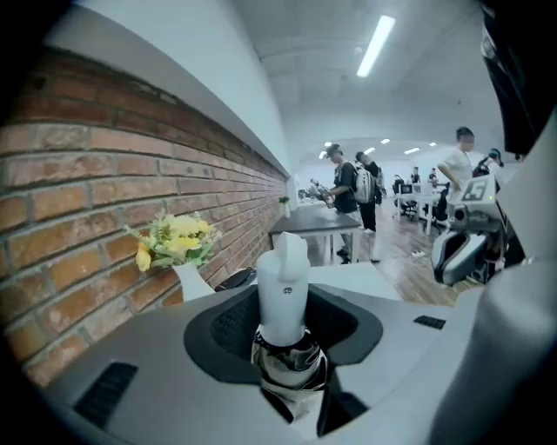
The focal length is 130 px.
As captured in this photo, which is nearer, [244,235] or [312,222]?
[244,235]

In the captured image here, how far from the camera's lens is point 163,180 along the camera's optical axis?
0.274 m

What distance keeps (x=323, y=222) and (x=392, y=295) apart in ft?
3.101

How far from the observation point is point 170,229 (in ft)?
0.766

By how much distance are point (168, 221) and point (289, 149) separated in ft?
9.267

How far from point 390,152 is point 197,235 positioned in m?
5.037

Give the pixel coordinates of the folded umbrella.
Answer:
(289, 359)

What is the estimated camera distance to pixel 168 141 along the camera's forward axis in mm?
276

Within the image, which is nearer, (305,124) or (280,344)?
(280,344)

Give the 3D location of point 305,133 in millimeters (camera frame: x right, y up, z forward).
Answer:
(558, 1858, 2400)

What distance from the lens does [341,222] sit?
1093mm

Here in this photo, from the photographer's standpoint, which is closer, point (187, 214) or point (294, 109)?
point (187, 214)

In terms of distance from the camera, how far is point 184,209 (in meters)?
0.345

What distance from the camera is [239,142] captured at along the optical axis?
735 millimetres

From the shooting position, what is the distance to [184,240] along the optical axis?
243 millimetres

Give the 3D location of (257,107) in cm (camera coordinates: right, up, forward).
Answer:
(-15.0, 78.9, 72.1)

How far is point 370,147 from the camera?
10.518 feet

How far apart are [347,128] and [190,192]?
3.152m
